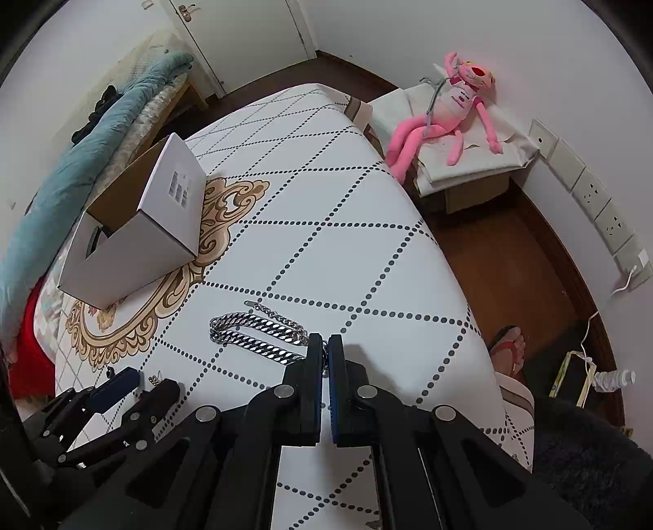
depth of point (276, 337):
15 centimeters
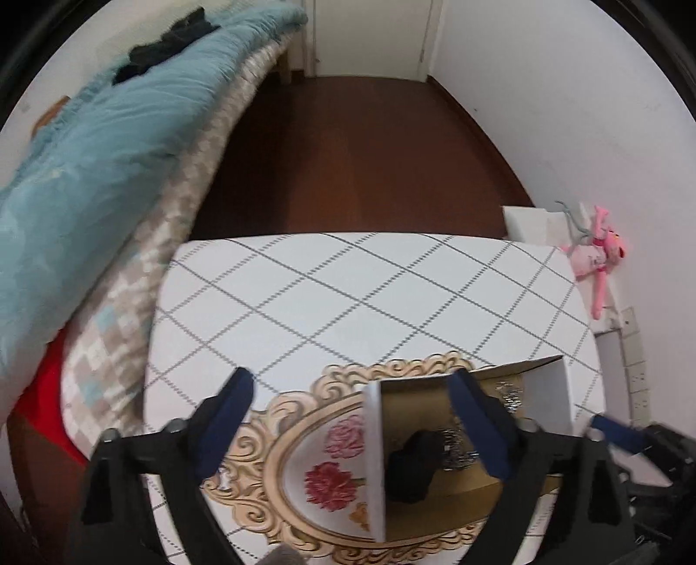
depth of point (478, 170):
106 centimeters
